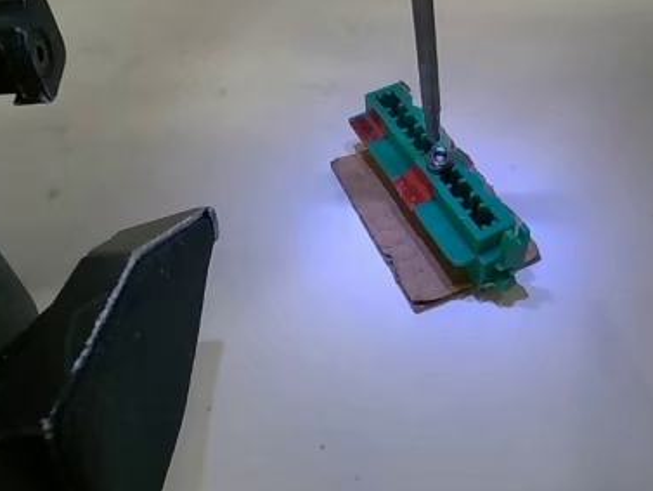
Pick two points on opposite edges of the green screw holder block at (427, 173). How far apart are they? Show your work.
Actual size ≈ 4.8 cm
Edge pixels: (365, 100), (513, 275)
Apparent size = √((513 - 365)² + (275 - 100)²) = 229 px
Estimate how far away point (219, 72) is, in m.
0.172
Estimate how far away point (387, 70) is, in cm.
17.2
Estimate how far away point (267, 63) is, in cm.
17.4
